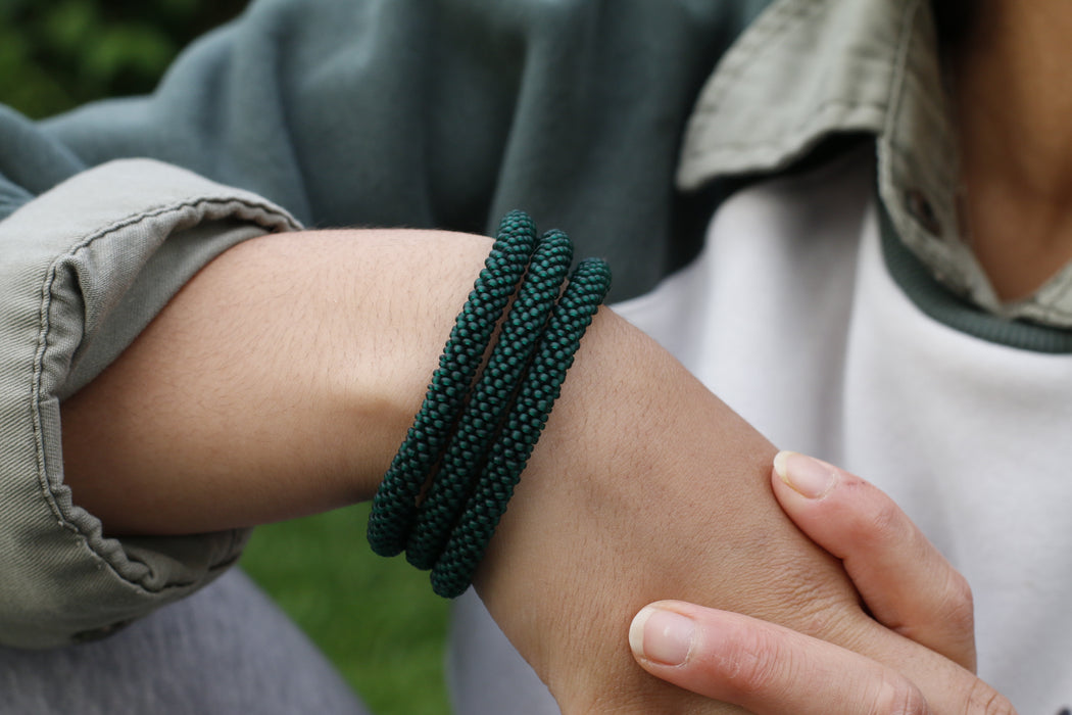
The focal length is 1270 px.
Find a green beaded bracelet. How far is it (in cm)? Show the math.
Pixel: (448, 385)
Edges: (378, 553), (526, 215)
Size in the image = √((526 − 378)² + (553 − 215)²) = 369 px
Real size ≈ 6.4 cm
Depth = focal length × real size / size in the image = 1270 × 6.4 / 369 = 22.0 cm
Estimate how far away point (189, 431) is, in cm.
23.4
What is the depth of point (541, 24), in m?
0.300
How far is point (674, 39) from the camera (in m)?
0.316
